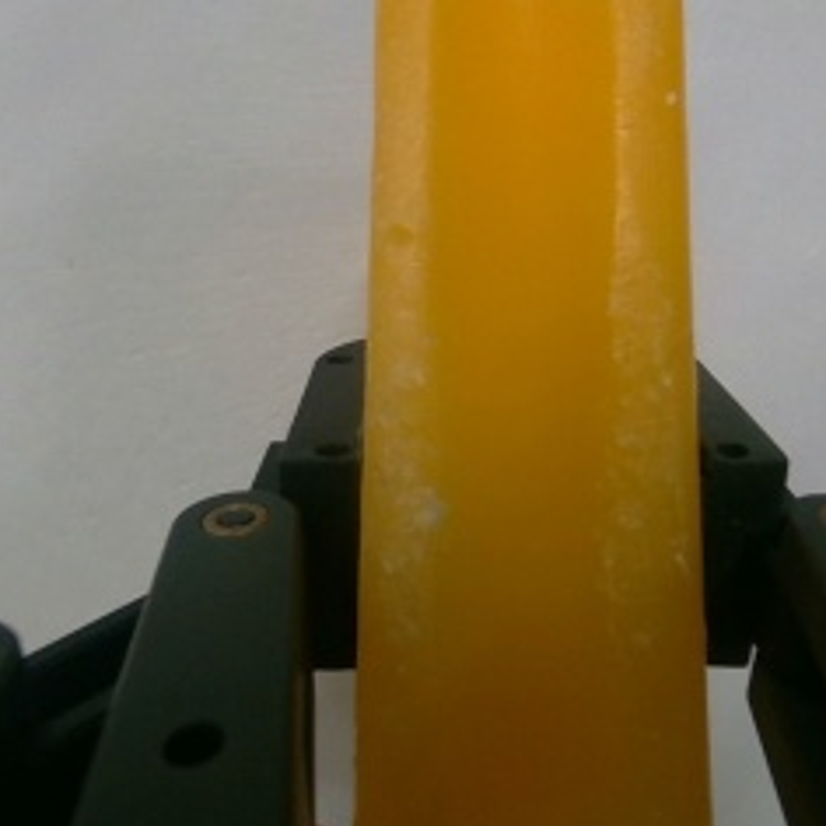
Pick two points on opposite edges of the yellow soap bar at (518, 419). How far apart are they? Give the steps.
Actual size ≈ 3.3 cm
Endpoints: (365, 419), (694, 419)
Apparent size = 694 − 365 = 329 px
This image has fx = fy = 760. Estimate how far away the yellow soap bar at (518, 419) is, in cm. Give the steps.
Depth = focal length × actual size ÷ apparent size = 760 × 3.3 ÷ 329 = 7.6 cm
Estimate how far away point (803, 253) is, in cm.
14.4
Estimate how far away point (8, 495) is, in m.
0.126
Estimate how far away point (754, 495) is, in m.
0.081
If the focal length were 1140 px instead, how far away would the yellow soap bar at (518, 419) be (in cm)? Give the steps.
Depth = focal length × actual size ÷ apparent size = 1140 × 3.3 ÷ 329 = 11.4 cm
